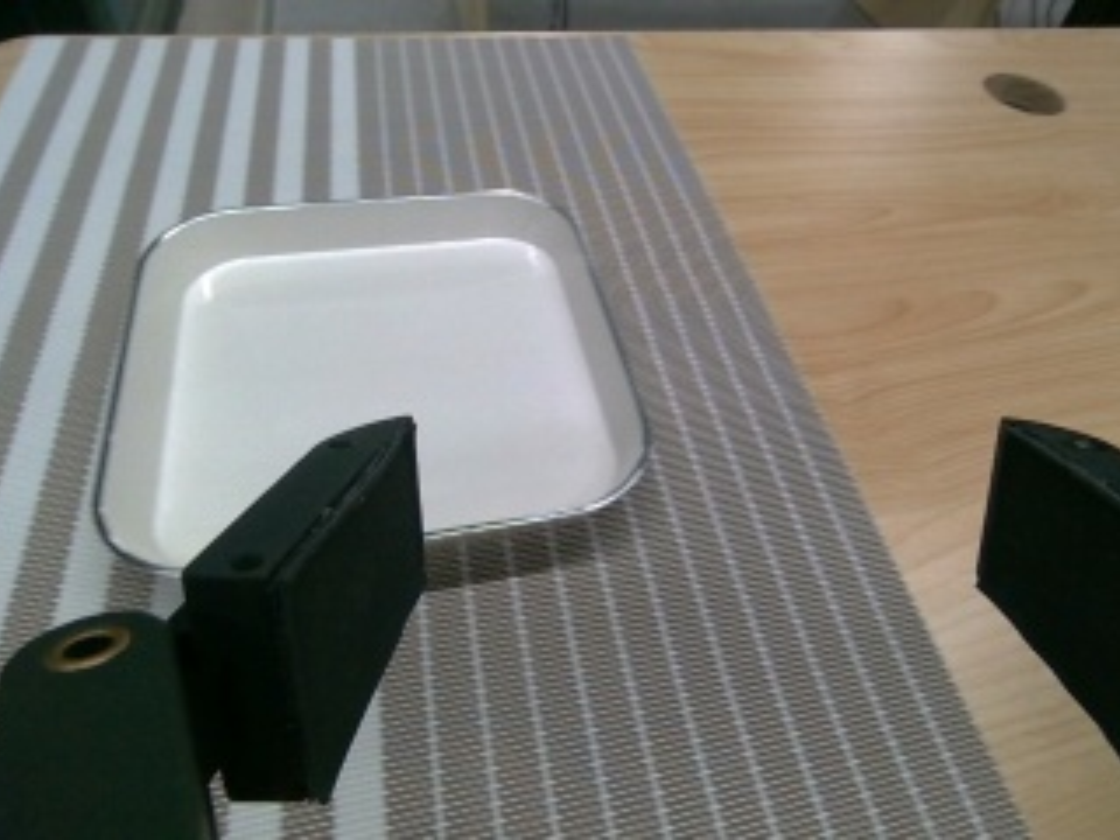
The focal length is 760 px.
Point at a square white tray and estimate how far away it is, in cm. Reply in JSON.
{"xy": [369, 376], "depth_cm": 25.5}
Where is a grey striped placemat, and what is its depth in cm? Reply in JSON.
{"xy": [736, 698], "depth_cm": 20.0}
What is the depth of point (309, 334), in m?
0.263
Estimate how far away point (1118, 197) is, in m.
0.386
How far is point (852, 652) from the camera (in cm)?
21.2
